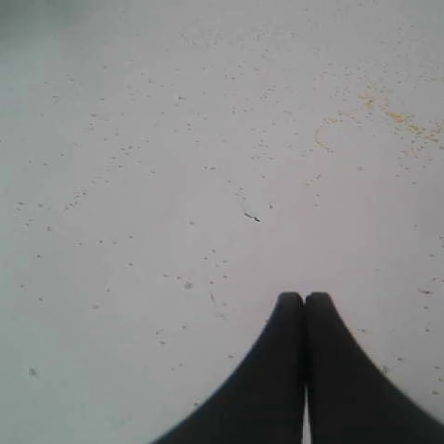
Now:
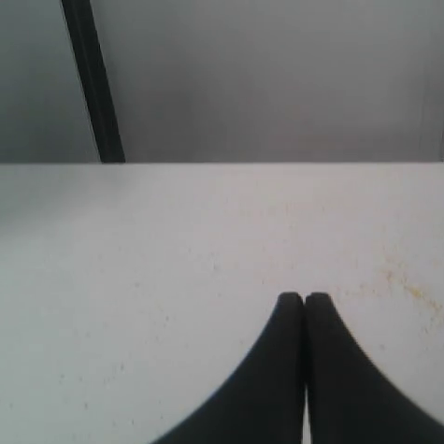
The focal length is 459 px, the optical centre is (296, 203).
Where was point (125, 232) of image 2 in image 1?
[75, 61]
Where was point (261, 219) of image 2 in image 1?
[229, 46]
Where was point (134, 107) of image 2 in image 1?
out of view
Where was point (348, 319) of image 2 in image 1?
[324, 145]
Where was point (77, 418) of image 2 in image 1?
[38, 242]
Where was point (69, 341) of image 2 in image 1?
[23, 171]
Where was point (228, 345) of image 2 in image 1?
[197, 172]
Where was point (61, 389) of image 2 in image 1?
[18, 216]
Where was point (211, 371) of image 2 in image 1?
[180, 196]
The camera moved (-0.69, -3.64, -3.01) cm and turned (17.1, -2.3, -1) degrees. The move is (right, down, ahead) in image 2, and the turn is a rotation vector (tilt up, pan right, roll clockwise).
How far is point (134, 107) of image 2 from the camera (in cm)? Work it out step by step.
Match in image 1: out of view, so can't triangulate
Estimated depth ≈ 109.1 cm
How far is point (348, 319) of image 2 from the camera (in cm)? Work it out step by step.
Match in image 1: (324, 145)
Lens distortion: small
Without the rotation = (324, 145) rotated by (-17.1, 2.3, 1) degrees = (343, 284)
Parallax in y = 284 - 319 = -35 px
Pixels from centre = 284 - 203 = 81 px
Depth = (focal length · move down - pixels from centre · move ahead) / parallax = (459 · (-3.64) - 81 · (-3.01)) / (-35) = (-1670.76 - (-243.81)) / (-35) = -1426.95 / (-35) = 40.8 cm
